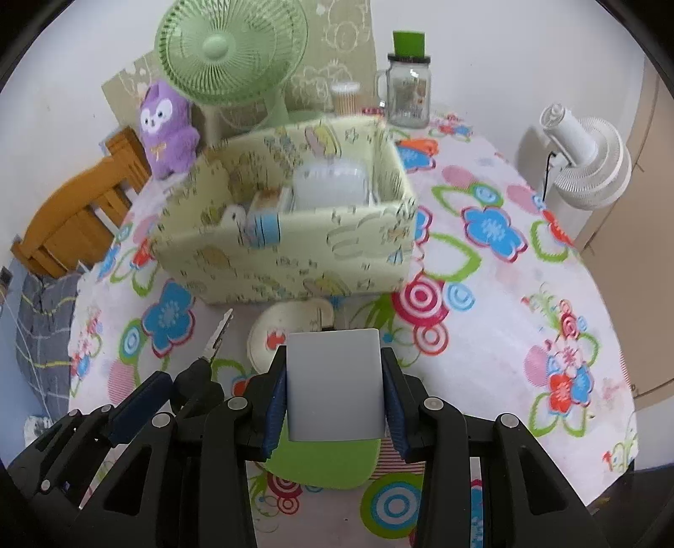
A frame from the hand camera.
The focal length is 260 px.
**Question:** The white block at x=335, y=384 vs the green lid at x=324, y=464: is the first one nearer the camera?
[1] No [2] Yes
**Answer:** 2

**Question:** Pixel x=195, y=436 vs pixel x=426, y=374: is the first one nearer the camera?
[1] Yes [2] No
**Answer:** 1

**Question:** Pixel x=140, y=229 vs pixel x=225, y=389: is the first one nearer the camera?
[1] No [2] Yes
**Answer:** 1

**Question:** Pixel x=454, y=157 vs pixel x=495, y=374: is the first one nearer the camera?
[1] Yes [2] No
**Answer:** 2

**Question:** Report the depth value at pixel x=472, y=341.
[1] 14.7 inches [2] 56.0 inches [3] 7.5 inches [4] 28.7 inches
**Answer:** 3

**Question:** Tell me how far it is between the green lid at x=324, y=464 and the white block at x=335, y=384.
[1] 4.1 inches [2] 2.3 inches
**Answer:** 1

